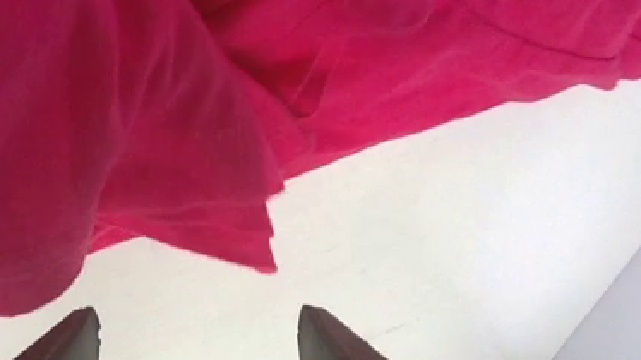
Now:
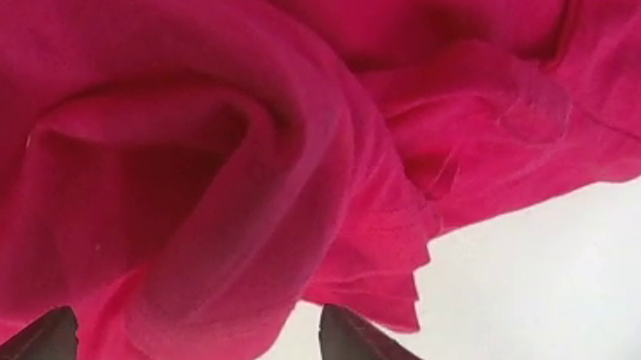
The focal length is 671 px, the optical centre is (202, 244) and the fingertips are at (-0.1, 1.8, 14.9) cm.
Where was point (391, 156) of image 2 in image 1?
[210, 51]
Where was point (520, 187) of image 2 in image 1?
[413, 104]
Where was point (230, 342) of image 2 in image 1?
out of view
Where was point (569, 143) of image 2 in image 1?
[458, 48]
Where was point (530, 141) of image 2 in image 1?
[390, 26]
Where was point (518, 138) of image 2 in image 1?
[377, 24]
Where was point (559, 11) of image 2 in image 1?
out of view
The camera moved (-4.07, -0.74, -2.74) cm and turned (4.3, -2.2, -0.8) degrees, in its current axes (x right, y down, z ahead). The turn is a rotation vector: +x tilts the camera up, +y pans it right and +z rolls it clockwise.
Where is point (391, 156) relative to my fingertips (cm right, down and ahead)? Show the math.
In image 1: (210, 51)
Lens distortion: small
Corrected for the turn = (210, 51) rotated by (-4.3, 2.2, 0.8) degrees = (238, 105)
Parallax in x = 238 - 391 = -153 px
Pixels from centre = 238 - 202 = 36 px
Depth = (focal length × move right - pixels from centre × move ahead) / parallax = (671 × (-4.07) - 36 × (-2.74)) / (-153) = (-2730.97 - (-98.64)) / (-153) = -2632.33 / (-153) = 17.2 cm
Right of the camera = (x - centre x) × depth / focal length = (391 - 202) × 17.2 / 671 = 4.8 cm
Down from the camera = (y - centre y) × depth / focal length = (156 - 244) × 17.2 / 671 = -2.3 cm
From the fingertips = (right, down, depth) - fingertips = (4.8, -2.3, 17.2) - (-0.1, 1.8, 14.9) = (4.9, -4.1, 2.3) cm
Between the fingers? no
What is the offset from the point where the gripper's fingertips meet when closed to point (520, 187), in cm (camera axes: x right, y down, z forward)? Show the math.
In image 1: (413, 104)
Lens distortion: small
Corrected for the turn = (413, 104) rotated by (-4.3, 2.2, 0.8) degrees = (440, 158)
Parallax in x = 440 - 520 = -80 px
Pixels from centre = 440 - 202 = 238 px
Depth = (focal length × move right - pixels from centre × move ahead) / parallax = (671 × (-4.07) - 238 × (-2.74)) / (-80) = (-2730.97 - (-652.12)) / (-80) = -2078.85 / (-80) = 26.0 cm
Right of the camera = (x - centre x) × depth / focal length = (520 - 202) × 26.0 / 671 = 12.3 cm
Down from the camera = (y - centre y) × depth / focal length = (187 - 244) × 26.0 / 671 = -2.2 cm
From the fingertips = (right, down, depth) - fingertips = (12.3, -2.2, 26.0) - (-0.1, 1.8, 14.9) = (12.4, -4.0, 11.1) cm
Between the fingers? no
